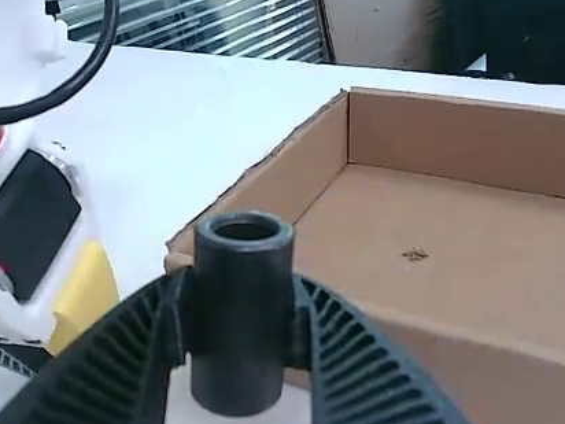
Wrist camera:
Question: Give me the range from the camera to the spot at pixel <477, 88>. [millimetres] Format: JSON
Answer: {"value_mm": 405}

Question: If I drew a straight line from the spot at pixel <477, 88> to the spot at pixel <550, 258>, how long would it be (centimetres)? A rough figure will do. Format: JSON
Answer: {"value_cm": 19}

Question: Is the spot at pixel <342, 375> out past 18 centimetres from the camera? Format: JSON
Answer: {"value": false}

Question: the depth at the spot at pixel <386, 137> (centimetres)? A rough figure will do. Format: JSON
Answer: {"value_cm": 31}

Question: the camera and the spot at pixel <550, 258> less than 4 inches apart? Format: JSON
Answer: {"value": false}

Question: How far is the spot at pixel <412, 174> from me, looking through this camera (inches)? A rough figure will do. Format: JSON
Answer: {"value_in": 12}

